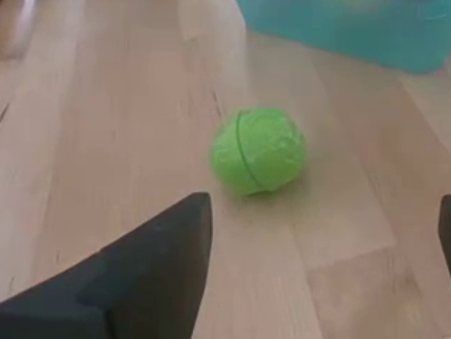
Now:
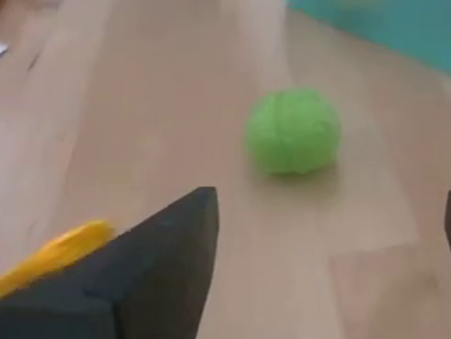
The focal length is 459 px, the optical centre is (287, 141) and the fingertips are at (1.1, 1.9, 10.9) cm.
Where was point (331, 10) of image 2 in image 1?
[287, 26]
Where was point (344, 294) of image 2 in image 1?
[324, 303]
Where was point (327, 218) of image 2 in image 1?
[302, 231]
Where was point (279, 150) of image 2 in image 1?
[245, 170]
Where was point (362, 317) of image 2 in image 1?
[343, 323]
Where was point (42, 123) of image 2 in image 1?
[15, 176]
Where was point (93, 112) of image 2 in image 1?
[64, 158]
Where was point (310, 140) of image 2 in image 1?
[275, 157]
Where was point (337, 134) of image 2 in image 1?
[301, 148]
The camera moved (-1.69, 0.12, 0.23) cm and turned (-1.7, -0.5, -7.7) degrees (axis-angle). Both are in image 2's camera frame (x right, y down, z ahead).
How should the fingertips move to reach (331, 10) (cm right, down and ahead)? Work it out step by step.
In image 1: (287, 26)
Lens distortion: small, but the parallax is too slight for a reliable depth
Depth by eye: about 34.4 cm
Right of the camera = (x - centre x) * depth / focal length = (331 - 287) * 34.4 / 459 = 3.3 cm
Down from the camera = (y - centre y) * depth / focal length = (10 - 141) * 34.4 / 459 = -9.8 cm
From the fingertips = (right, down, depth) - fingertips = (3.3, -9.8, 34.4) - (1.1, 1.9, 10.9) = (2.2, -11.7, 23.5) cm
Would the fingertips close on that exact spot? no
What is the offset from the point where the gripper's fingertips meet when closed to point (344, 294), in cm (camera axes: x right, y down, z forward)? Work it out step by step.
In image 1: (324, 303)
Lens distortion: small
Corrected for the turn = (324, 303) rotated by (1.7, 0.5, 7.7) degrees = (307, 292)
Disparity in x = 307 - 344 = -37 px
Pixels from centre = 307 - 287 = 20 px
Depth = (focal length * move right - pixels from centre * move ahead) / disparity = (459 * (-1.69) - 20 * 0.23) / (-37) = (-775.71 - 4.6) / (-37) = -780.31 / (-37) = 21.1 cm
Right of the camera = (x - centre x) * depth / focal length = (344 - 287) * 21.1 / 459 = 2.6 cm
Down from the camera = (y - centre y) * depth / focal length = (294 - 141) * 21.1 / 459 = 7.0 cm
From the fingertips = (right, down, depth) - fingertips = (2.6, 7.0, 21.1) - (1.1, 1.9, 10.9) = (1.5, 5.1, 10.2) cm
Would the fingertips close on that exact spot? no
